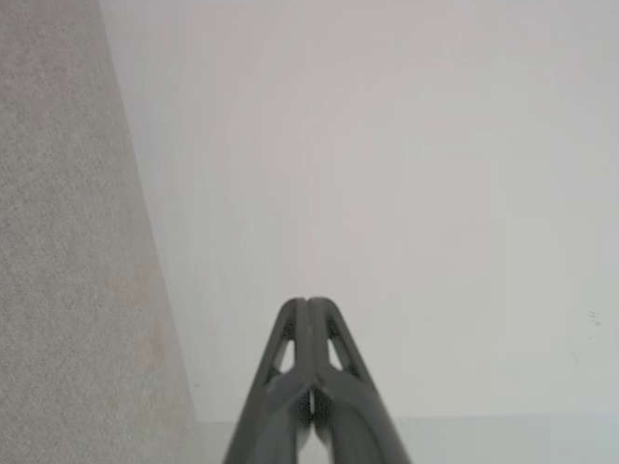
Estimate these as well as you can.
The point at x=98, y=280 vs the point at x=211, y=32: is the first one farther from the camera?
No.

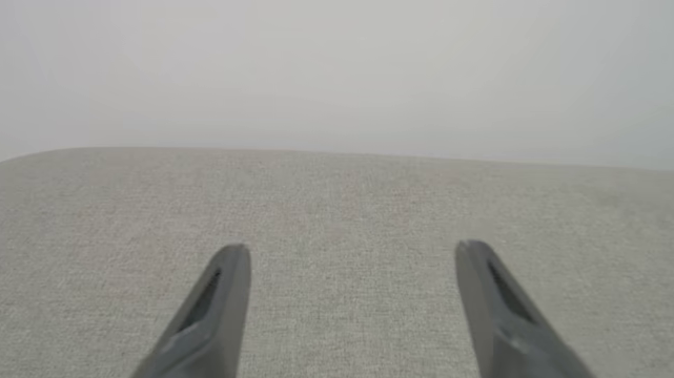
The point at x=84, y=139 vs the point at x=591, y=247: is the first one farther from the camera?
Yes.

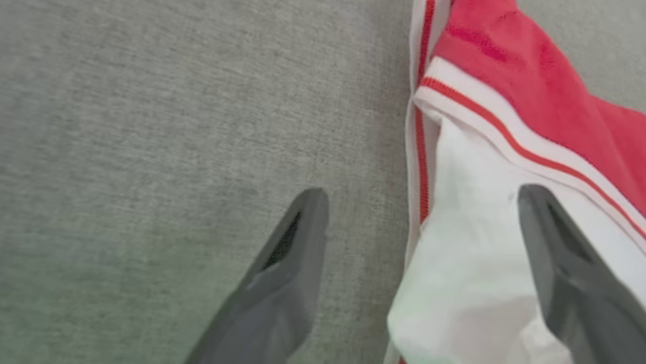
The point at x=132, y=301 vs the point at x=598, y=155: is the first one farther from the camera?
No.

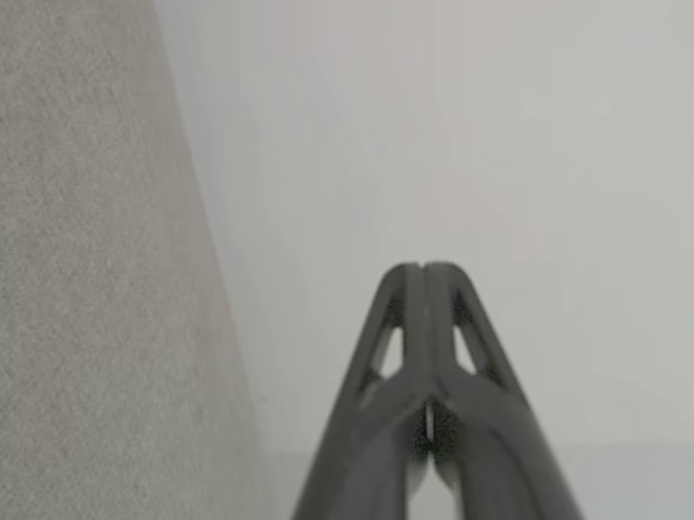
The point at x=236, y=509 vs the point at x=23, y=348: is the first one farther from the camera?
Yes.

